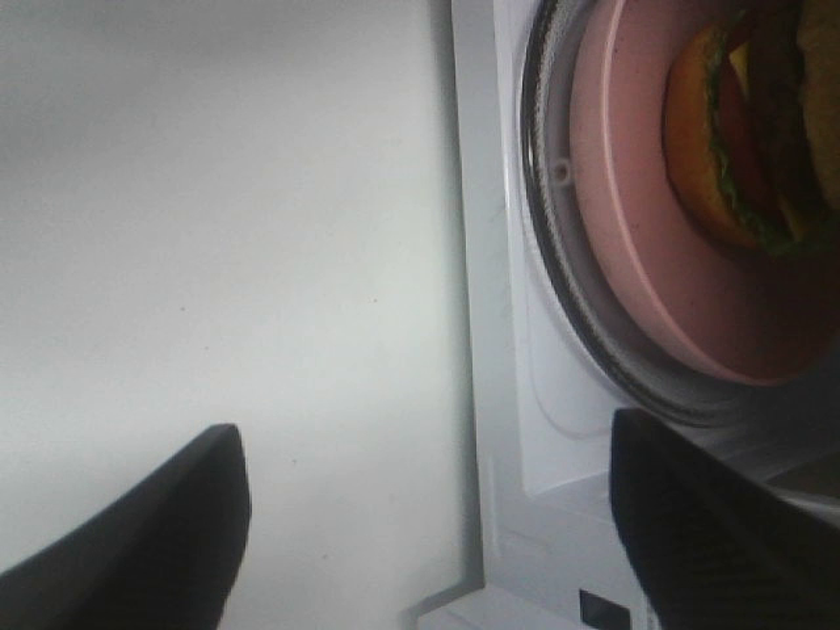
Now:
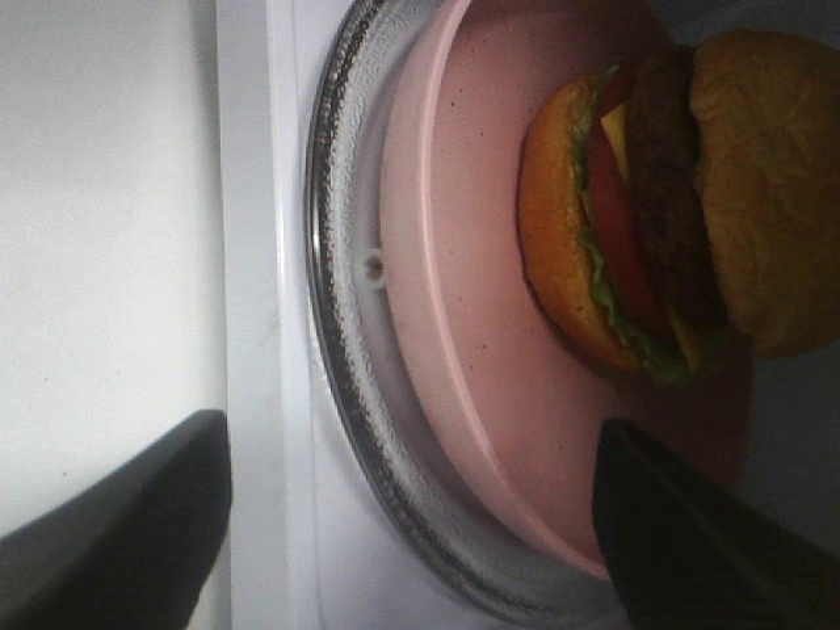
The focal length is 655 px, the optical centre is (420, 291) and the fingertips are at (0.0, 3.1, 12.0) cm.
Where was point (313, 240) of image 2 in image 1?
[528, 154]
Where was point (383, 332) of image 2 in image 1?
[566, 215]
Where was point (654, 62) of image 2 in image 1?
[772, 6]
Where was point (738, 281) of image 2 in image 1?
[829, 168]
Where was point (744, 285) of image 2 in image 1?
[834, 171]
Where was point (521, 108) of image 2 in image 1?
[667, 49]
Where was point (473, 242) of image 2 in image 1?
[632, 152]
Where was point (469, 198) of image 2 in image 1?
[628, 119]
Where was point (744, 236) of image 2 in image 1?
[834, 135]
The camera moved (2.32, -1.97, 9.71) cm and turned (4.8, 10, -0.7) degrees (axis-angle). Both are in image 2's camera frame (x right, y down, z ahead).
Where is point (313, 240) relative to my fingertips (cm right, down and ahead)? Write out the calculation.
Match in image 1: (528, 154)
Lens distortion: small
With the camera's turn undone = (528, 154) rotated by (-4.8, -10, 0.7) degrees = (413, 213)
Parallax in x = 413 - 313 = 100 px
Pixels from centre = 413 - 420 = -7 px
Depth = (focal length * move right - pixels from centre * move ahead) / parallax = (655 * 2.32 - (-7) * 9.71) / 100 = (1519.6 - (-67.97)) / 100 = 1587.57 / 100 = 15.9 cm
Right of the camera = (x - centre x) * depth / focal length = (313 - 420) * 15.9 / 655 = -2.6 cm
Down from the camera = (y - centre y) * depth / focal length = (240 - 291) * 15.9 / 655 = -1.2 cm
From the fingertips = (right, down, depth) - fingertips = (-2.6, -1.2, 15.9) - (0.0, 3.1, 12.0) = (-2.6, -4.3, 3.9) cm
Between the fingers? no
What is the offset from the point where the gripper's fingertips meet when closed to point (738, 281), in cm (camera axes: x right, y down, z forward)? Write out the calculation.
Match in image 1: (829, 168)
Lens distortion: small
With the camera's turn undone = (829, 168) rotated by (-4.8, -10, 0.7) degrees = (682, 236)
Parallax in x = 682 - 738 = -56 px
Pixels from centre = 682 - 420 = 262 px
Depth = (focal length * move right - pixels from centre * move ahead) / parallax = (655 * 2.32 - 262 * 9.71) / (-56) = (1519.6 - 2544.02) / (-56) = -1024.42 / (-56) = 18.3 cm
Right of the camera = (x - centre x) * depth / focal length = (738 - 420) * 18.3 / 655 = 8.9 cm
Down from the camera = (y - centre y) * depth / focal length = (281 - 291) * 18.3 / 655 = -0.3 cm
From the fingertips = (right, down, depth) - fingertips = (8.9, -0.3, 18.3) - (0.0, 3.1, 12.0) = (8.9, -3.4, 6.3) cm
Between the fingers? no
